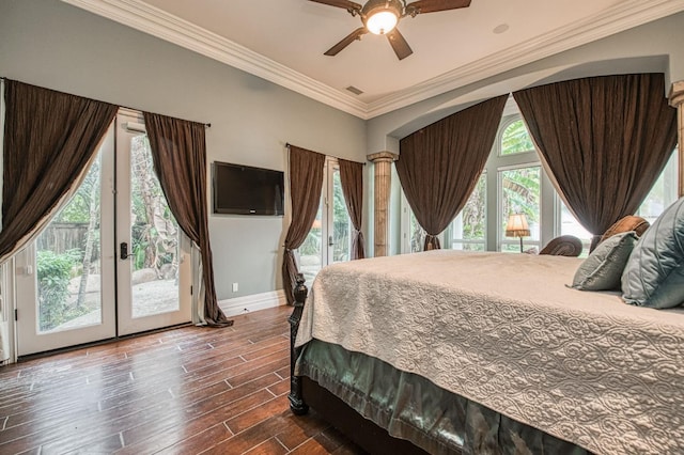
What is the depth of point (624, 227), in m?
1.883
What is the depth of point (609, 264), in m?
1.164
